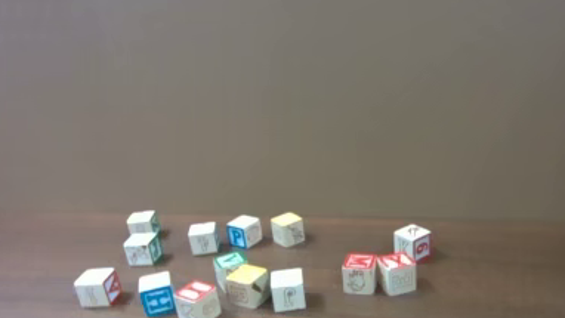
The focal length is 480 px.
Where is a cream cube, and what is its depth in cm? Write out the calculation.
Location: (289, 299)
Opposite edges: (285, 269), (290, 309)
Apparent size = √((290 − 285)² + (309 − 269)²) = 40 px
True size ≈ 3.8 cm
Distance = focal length × true size ÷ apparent size = 480 × 3.8 ÷ 40 = 45.6 cm
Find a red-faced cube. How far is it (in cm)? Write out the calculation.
Location: (361, 262)
Opposite edges: (358, 253), (358, 293)
Apparent size = 293 − 253 = 40 px
True size ≈ 3.9 cm
Distance = focal length × true size ÷ apparent size = 480 × 3.9 ÷ 40 = 46.8 cm
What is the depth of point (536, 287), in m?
0.47
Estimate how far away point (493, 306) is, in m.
0.44
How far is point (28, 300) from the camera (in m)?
0.51
